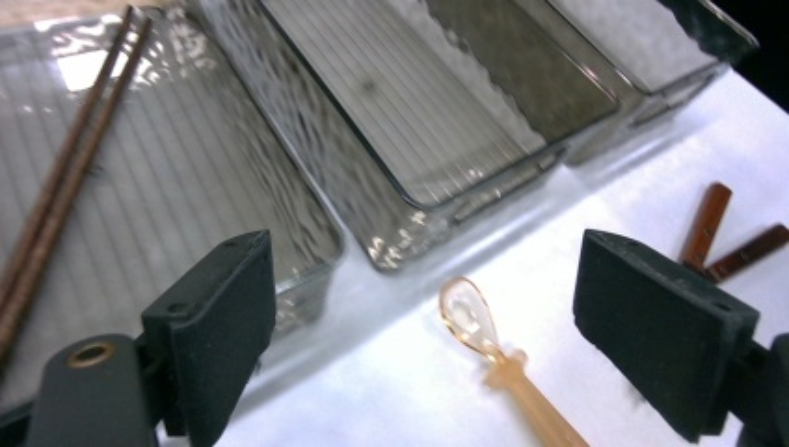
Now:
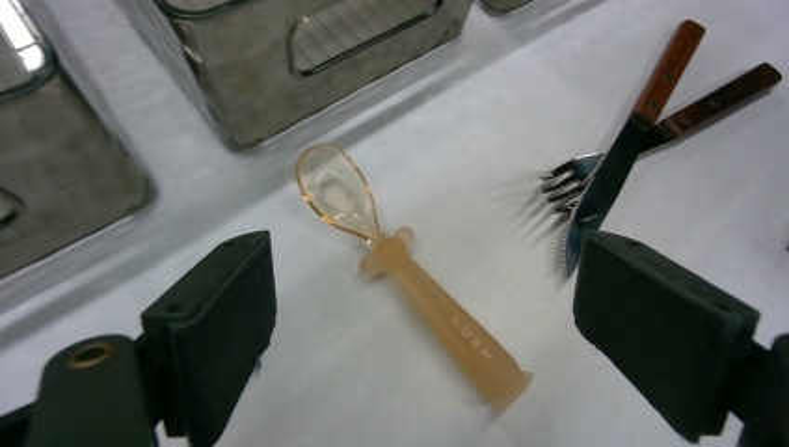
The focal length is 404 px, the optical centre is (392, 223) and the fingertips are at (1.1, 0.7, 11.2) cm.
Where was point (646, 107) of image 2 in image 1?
[693, 256]
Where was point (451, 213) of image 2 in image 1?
[550, 337]
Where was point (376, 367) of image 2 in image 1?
out of view
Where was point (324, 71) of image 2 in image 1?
[464, 219]
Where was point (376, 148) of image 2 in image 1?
[487, 275]
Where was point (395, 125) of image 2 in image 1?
[501, 257]
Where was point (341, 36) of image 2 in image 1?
[484, 197]
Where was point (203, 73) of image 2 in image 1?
[399, 227]
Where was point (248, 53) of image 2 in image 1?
[436, 217]
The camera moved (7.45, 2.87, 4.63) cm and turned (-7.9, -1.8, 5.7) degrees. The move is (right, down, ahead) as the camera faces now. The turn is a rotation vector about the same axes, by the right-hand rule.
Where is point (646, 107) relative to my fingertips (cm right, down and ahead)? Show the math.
Match in image 1: (693, 256)
Lens distortion: small
Without the rotation = (693, 256) rotated by (7.9, 1.8, -5.7) degrees = (713, 169)
Parallax in x = 713 - 646 = 67 px
Pixels from centre = 713 - 392 = 321 px
Depth = (focal length * move right - pixels from centre * move ahead) / parallax = (404 * 7.45 - 321 * 4.63) / 67 = (3009.8 - 1486.23) / 67 = 1523.57 / 67 = 22.7 cm
Right of the camera ≈ 14.4 cm
Down from the camera ≈ -6.6 cm
Offset = (right, down, depth) - fingertips = (14.4, -6.6, 22.7) - (1.1, 0.7, 11.2) = (13.3, -7.3, 11.5) cm
Between the fingers? no
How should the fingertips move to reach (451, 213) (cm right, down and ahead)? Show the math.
Match in image 1: (550, 337)
Lens distortion: small
Without the rotation = (550, 337) rotated by (7.9, 1.8, -5.7) degrees = (568, 263)
Parallax in x = 568 - 451 = 117 px
Pixels from centre = 568 - 392 = 176 px
Depth = (focal length * move right - pixels from centre * move ahead) / parallax = (404 * 7.45 - 176 * 4.63) / 117 = (3009.8 - 814.88) / 117 = 2194.92 / 117 = 18.8 cm
Right of the camera = (x - centre x) * depth / focal length = (451 - 392) * 18.8 / 404 = 2.7 cm
Down from the camera = (y - centre y) * depth / focal length = (213 - 223) * 18.8 / 404 = -0.5 cm
Offset = (right, down, depth) - fingertips = (2.7, -0.5, 18.8) - (1.1, 0.7, 11.2) = (1.6, -1.2, 7.6) cm
Between the fingers? no
